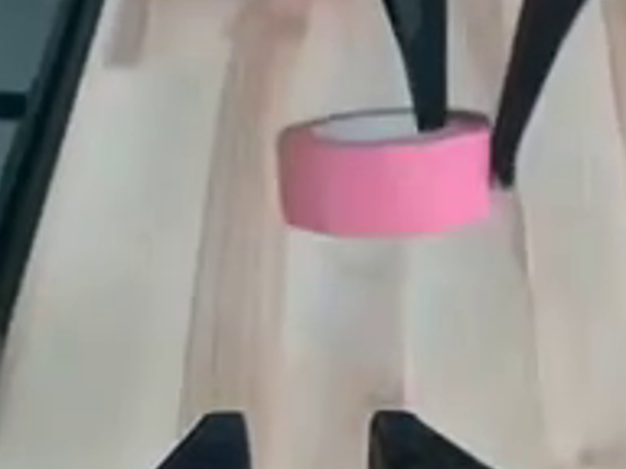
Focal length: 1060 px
(1) If I'm looking through this camera, how far away is the spot at (119,444) (meters)? No need to be exact.
Solution: 0.34
(2) Please compare the spot at (445,239) and the spot at (418,73) and say which is nearer to the camera.
Solution: spot at (418,73)
(3) In this picture, how far from the camera is the spot at (562,350) (meters)? No need to be exact.
Solution: 0.37
(4) How far is the spot at (405,99) from me, looking through this camera (meters)? No need to be exact.
Solution: 0.46
(5) How far is it from the spot at (418,73) over to the spot at (138,245) (meters)? No need to be exact.
Solution: 0.15
(6) Quick sanity check: the spot at (572,271) more than 0.78m out from the camera?
Solution: No.
